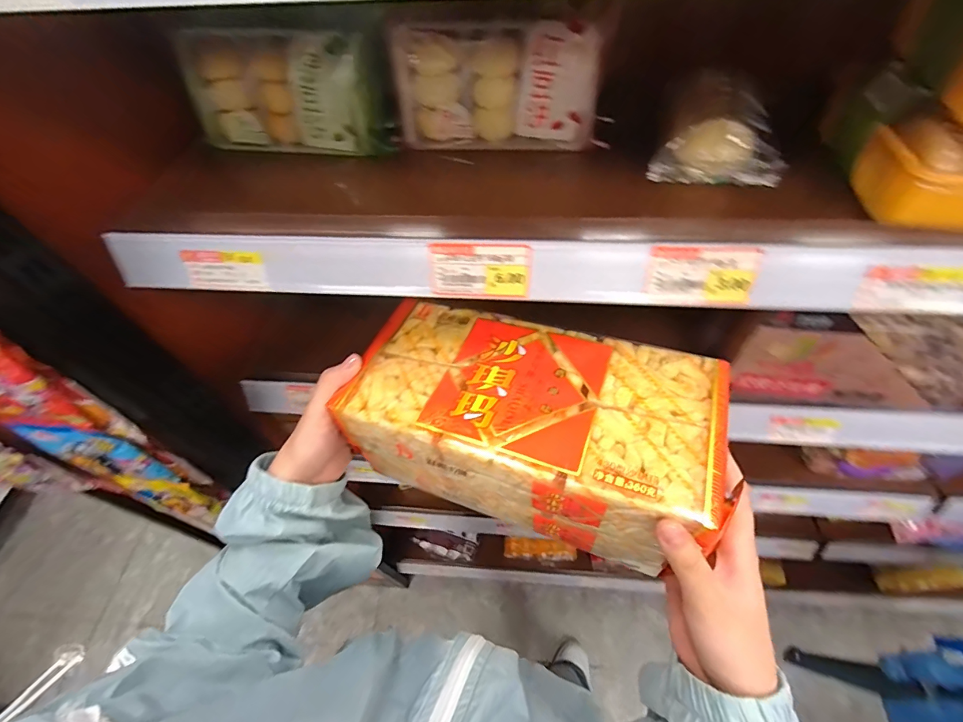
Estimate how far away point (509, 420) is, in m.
0.260
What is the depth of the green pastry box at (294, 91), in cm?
34.8
